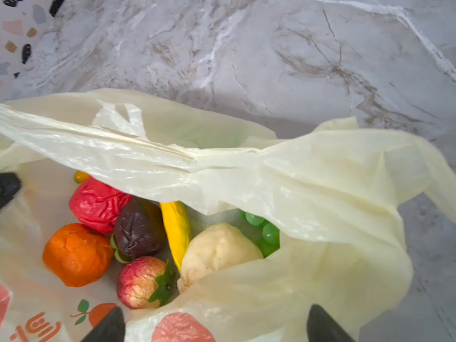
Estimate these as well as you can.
Question: Are my fingertips within 0.08 m of the peach at (142, 283)? True or false?
Answer: False.

Question: gap between jaw tips and the banana at (175, 226)?
Answer: 0.153 m.

